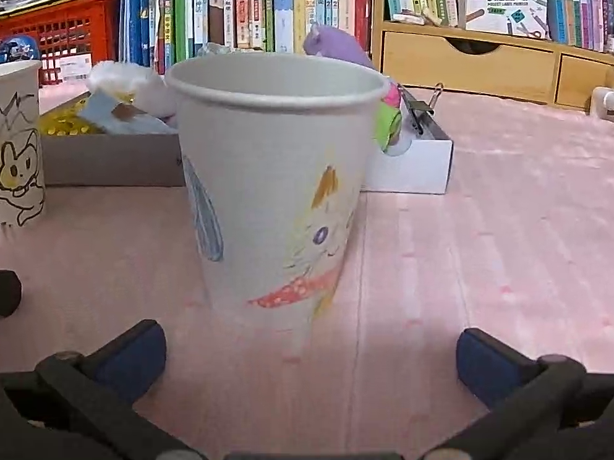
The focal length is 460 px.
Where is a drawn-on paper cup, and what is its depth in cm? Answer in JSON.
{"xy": [277, 143], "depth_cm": 12.7}
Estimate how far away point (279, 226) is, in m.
0.144
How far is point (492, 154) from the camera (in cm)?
35.4
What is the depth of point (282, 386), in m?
0.144
